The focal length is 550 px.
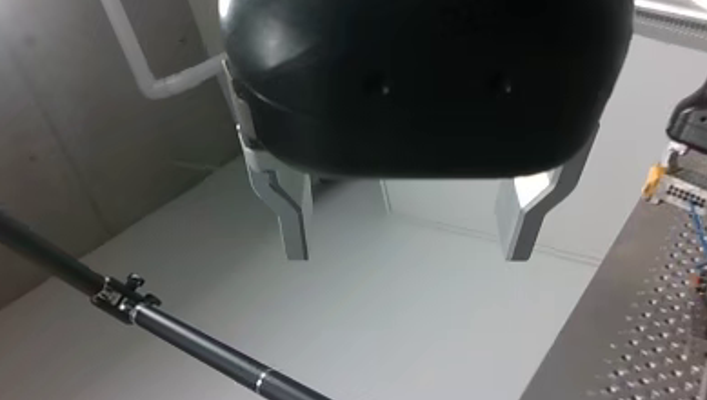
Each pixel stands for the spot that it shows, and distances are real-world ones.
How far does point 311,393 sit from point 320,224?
154.7 centimetres

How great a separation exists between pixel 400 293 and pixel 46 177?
147.2cm

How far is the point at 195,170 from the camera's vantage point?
8.781 ft

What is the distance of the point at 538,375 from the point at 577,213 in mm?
1129

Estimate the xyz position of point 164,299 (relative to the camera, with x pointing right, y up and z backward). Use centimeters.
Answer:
(-65.9, -34.6, -193.6)

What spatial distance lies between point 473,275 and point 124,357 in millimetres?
1103

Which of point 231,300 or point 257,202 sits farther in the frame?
point 257,202

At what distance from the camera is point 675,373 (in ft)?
1.519

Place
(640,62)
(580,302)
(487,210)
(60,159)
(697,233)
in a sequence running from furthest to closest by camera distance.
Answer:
(60,159) → (487,210) → (640,62) → (697,233) → (580,302)

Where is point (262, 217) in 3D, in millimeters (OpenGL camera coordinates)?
(-370, -71, -2256)

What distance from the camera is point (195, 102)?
2615 millimetres

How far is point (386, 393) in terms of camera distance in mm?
1368

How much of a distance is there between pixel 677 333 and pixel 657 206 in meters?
0.210

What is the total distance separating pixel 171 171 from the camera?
258.5 centimetres

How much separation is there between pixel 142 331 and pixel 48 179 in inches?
31.74

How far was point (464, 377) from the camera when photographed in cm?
135.2

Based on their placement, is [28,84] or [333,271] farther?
[28,84]

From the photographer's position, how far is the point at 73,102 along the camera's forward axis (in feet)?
7.218

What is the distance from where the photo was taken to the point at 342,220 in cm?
209.4

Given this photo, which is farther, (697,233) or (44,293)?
(44,293)

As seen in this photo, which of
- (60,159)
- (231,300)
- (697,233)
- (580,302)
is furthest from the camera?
(60,159)

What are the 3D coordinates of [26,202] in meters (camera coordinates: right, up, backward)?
(-1.246, -0.011, -2.138)

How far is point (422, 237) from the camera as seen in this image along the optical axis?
1.883 m
